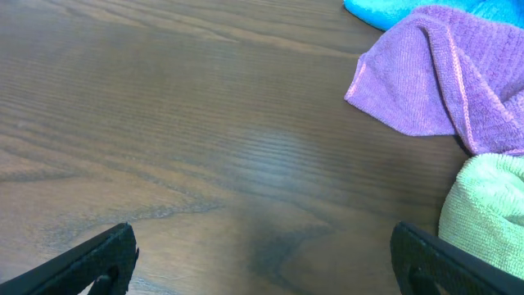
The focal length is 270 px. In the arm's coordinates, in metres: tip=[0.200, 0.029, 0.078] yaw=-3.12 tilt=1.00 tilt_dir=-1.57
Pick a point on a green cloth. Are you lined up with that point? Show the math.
Green cloth: at (481, 224)
Going straight down, the gripper lands at: (254, 276)
Gap right in the image: about 0.140 m
Gap up in the image: about 0.027 m
Image right, in the arm's axes = (cos(yaw), sin(yaw)) = (cos(-3.12), sin(-3.12)) = (-1.000, -0.022)
Image up, in the arm's axes = (-sin(yaw), cos(yaw)) = (0.022, -1.000)
Move = gap right * image right + gap up * image up = 0.140 * (-1.000, -0.022) + 0.027 * (0.022, -1.000) = (-0.139, -0.030) m
Goal = tip + move = (0.200, 0.029) + (-0.139, -0.030) = (0.061, -0.001) m
Length of the move = sqrt((-0.139)^2 + (-0.030)^2) = 0.142 m
Lined up (within 0.02 m)? 0.142 >= 0.02, so no
